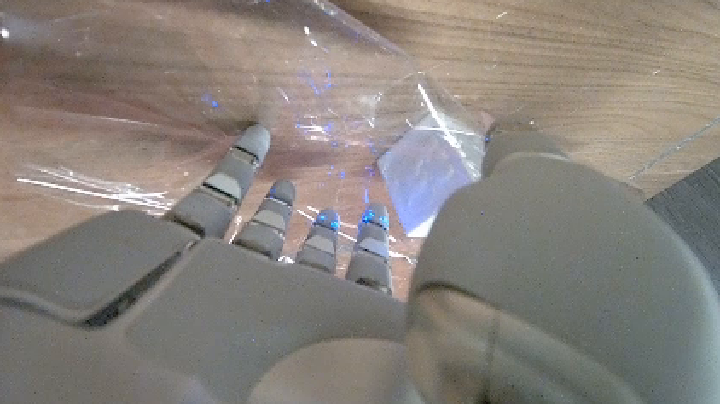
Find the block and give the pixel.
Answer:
[427,174]

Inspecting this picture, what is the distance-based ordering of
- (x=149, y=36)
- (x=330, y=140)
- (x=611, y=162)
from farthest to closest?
1. (x=611, y=162)
2. (x=330, y=140)
3. (x=149, y=36)

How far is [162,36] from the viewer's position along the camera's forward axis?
11.2 cm

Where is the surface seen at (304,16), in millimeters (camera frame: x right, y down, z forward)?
(-19, -59, 125)

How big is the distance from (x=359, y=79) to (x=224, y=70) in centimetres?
5.5

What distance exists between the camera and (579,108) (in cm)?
28.7

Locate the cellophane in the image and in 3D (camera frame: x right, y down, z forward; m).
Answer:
[185, 58], at (-0.058, -0.044, 0.121)

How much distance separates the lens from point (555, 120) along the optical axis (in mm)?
290

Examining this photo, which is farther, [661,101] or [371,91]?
[661,101]

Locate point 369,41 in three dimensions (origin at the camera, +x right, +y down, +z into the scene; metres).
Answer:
(0.003, -0.059, 0.147)

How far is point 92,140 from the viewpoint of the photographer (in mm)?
135

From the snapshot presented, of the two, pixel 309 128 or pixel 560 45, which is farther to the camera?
pixel 560 45

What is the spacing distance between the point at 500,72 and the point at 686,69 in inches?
7.85

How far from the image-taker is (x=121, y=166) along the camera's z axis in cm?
15.0

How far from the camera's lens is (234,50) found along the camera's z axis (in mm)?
125

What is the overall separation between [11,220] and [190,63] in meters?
0.110

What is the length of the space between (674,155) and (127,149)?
2.035 ft

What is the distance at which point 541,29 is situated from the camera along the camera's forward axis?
7.60 inches

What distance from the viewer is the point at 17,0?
3.85 inches
